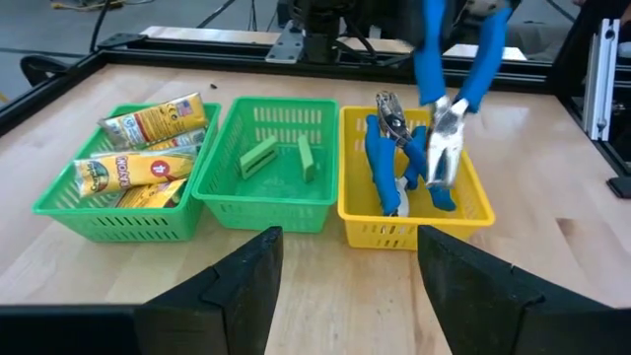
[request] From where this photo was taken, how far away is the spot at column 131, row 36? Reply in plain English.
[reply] In this image, the depth of the spot at column 131, row 36 is roughly 57.4 cm.
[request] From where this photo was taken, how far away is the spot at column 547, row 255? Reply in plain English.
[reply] In this image, the depth of the spot at column 547, row 255 is roughly 27.4 cm.
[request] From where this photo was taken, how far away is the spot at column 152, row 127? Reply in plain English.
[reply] In this image, the depth of the spot at column 152, row 127 is roughly 31.1 cm.
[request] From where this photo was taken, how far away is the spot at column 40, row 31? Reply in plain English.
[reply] In this image, the depth of the spot at column 40, row 31 is roughly 303.9 cm.
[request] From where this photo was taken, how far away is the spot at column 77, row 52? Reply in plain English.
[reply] In this image, the depth of the spot at column 77, row 52 is roughly 271.5 cm.
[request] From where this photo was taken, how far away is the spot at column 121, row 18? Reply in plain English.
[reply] In this image, the depth of the spot at column 121, row 18 is roughly 332.9 cm.
